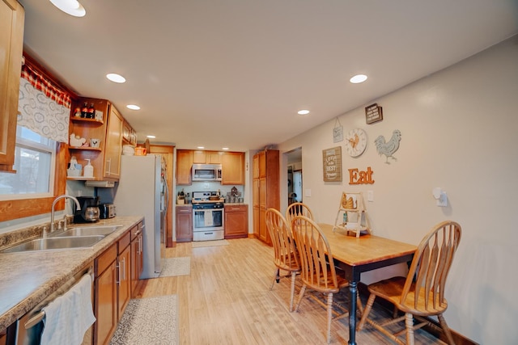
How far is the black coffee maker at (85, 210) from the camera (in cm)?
247.9
